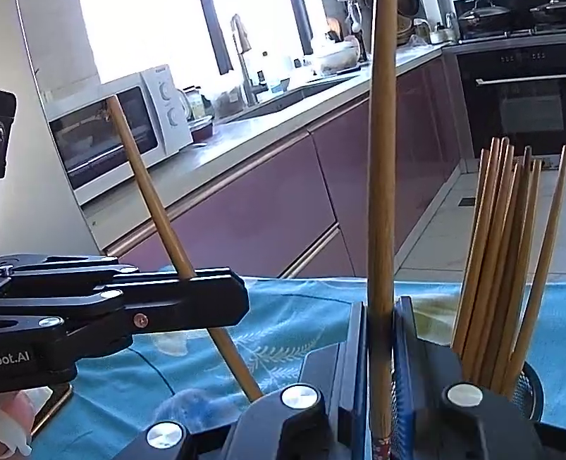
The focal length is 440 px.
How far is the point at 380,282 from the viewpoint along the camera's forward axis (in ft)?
0.359

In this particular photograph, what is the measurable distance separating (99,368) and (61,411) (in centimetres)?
7.9

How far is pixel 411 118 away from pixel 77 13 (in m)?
1.489

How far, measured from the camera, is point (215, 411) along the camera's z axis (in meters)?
0.377

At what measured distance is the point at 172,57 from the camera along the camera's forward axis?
167.5 cm

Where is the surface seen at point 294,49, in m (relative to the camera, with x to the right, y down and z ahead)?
(0.039, -1.035, 2.353)

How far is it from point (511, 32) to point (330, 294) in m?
2.195

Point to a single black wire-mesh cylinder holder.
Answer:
(524, 396)

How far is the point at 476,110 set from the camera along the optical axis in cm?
219.7

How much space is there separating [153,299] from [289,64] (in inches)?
79.19

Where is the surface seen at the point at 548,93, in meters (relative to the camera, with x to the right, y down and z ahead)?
(1.384, -0.731, 1.897)

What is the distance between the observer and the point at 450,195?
2.224 meters

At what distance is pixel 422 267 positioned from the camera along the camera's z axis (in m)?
1.736

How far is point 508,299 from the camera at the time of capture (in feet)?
0.668

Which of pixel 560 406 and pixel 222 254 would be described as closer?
pixel 560 406

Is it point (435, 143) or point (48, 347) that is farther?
point (435, 143)

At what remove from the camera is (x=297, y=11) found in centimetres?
230.2
